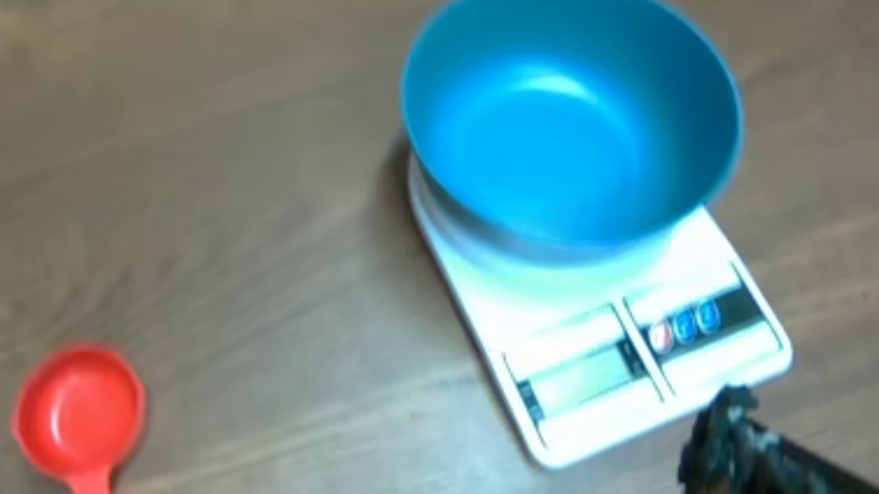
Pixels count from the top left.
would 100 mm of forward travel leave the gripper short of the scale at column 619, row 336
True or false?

true

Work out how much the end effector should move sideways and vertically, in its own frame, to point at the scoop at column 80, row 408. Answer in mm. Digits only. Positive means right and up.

-136, -215

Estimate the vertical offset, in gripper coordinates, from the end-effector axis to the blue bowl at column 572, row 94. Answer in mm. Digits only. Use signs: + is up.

-83

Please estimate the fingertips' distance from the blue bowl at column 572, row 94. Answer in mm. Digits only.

392

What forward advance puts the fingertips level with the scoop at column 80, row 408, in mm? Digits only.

234

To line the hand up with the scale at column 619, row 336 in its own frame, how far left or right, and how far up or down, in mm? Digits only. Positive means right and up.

+148, -179

